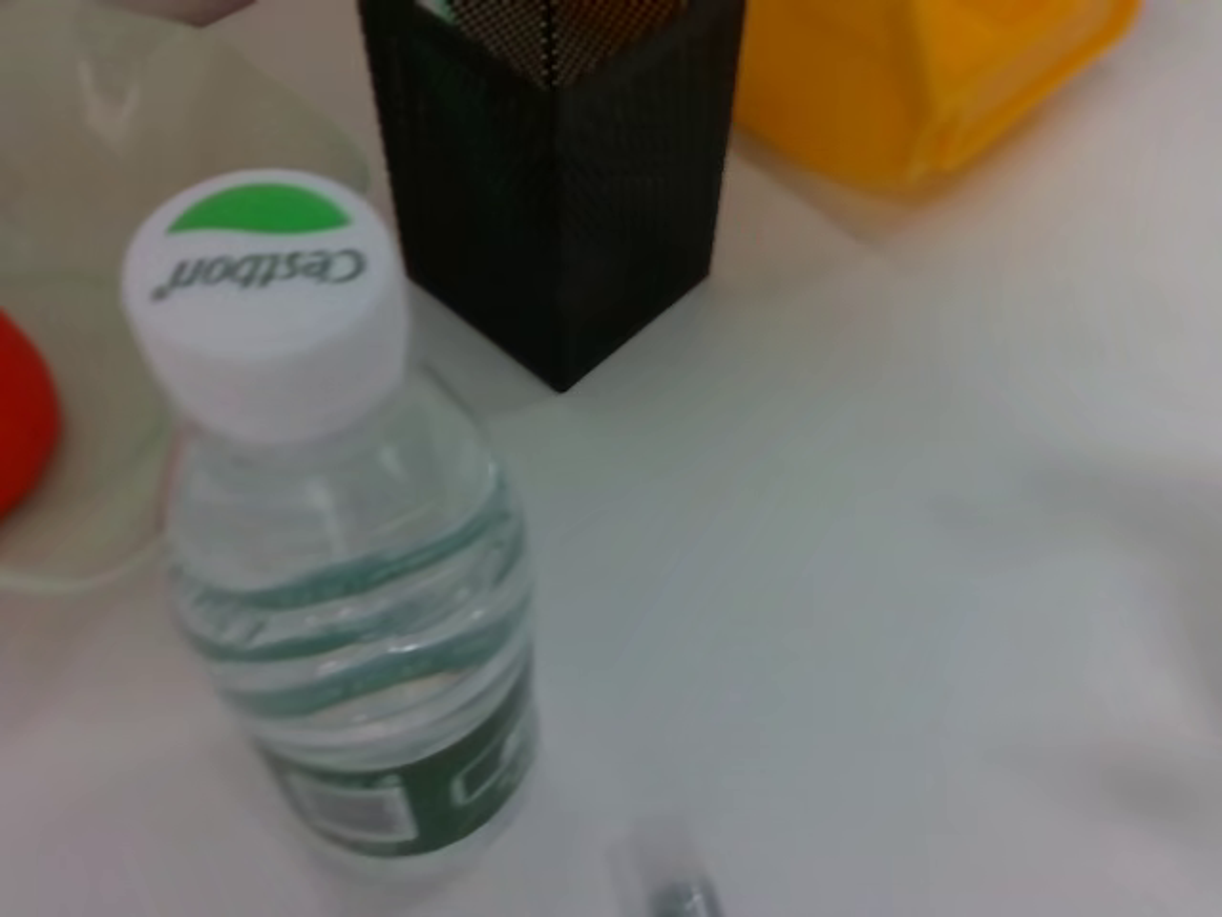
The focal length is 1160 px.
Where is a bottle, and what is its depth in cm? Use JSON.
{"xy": [333, 572], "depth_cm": 16.9}
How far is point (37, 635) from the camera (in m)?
0.30
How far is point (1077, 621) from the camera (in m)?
0.31
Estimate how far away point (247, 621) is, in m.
0.17
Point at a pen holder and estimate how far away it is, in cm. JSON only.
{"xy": [552, 170], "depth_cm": 27.8}
